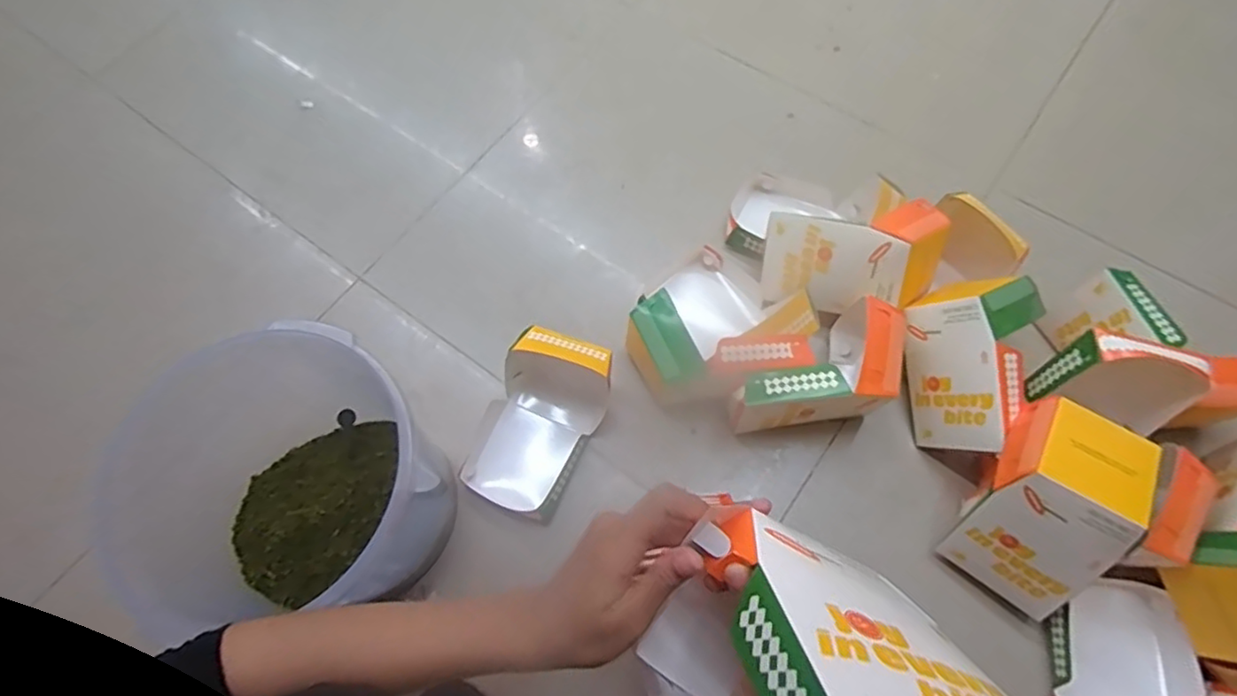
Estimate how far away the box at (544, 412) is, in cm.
68.2
